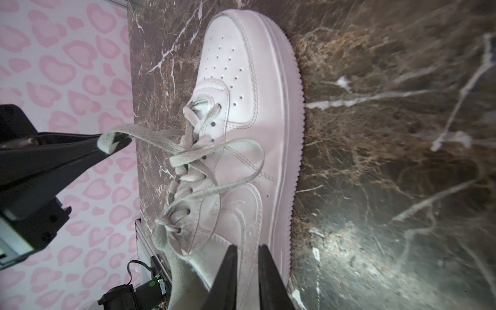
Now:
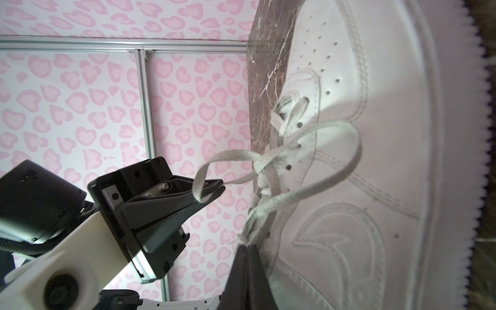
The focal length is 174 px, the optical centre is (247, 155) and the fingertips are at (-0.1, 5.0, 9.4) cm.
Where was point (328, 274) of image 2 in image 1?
[232, 227]
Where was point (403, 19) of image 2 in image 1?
[276, 70]
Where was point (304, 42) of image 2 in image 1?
[217, 57]
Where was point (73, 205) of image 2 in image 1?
out of view
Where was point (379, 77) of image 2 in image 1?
[263, 102]
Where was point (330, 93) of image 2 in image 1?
[235, 105]
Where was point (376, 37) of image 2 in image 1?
[263, 76]
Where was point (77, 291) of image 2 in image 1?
out of view
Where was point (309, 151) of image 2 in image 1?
[220, 145]
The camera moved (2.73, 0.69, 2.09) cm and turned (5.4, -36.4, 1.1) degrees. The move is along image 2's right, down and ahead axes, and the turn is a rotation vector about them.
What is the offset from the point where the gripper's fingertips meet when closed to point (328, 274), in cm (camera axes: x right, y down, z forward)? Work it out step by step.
In image 1: (232, 227)
Lens distortion: small
Without the rotation = (232, 227) rotated by (-5.4, 36.4, -1.1) degrees = (358, 262)
Disparity in x = 358 - 328 = 30 px
Pixels from centre = 358 - 247 = 111 px
Depth = (focal length * move right - pixels from centre * move ahead) / disparity = (174 * 2.73 - 111 * 2.09) / 30 = (475.02 - 231.99) / 30 = 243.03 / 30 = 8.1 cm
Right of the camera ≈ 3.8 cm
Down from the camera ≈ 5.2 cm
Offset = (right, down, depth) - fingertips = (3.8, 5.2, 8.1) - (-0.1, 5.0, 9.4) = (3.9, 0.2, -1.3) cm
Between the fingers? maybe
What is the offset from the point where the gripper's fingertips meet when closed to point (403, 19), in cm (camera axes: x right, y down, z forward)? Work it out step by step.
In image 1: (276, 70)
Lens distortion: small
Without the rotation = (276, 70) rotated by (-5.4, 36.4, -1.1) degrees = (417, 59)
Disparity in y = 59 - 19 = 40 px
Pixels from centre = 59 - 155 = -96 px
Depth = (focal length * move down - pixels from centre * move ahead) / disparity = (174 * 0.69 - (-96) * 2.09) / 40 = (120.06 - (-200.64)) / 40 = 320.7 / 40 = 8.0 cm
Right of the camera ≈ 7.2 cm
Down from the camera ≈ -5.9 cm
Offset = (right, down, depth) - fingertips = (7.2, -5.9, 8.0) - (-0.1, 5.0, 9.4) = (7.3, -10.9, -1.4) cm
Between the fingers? no
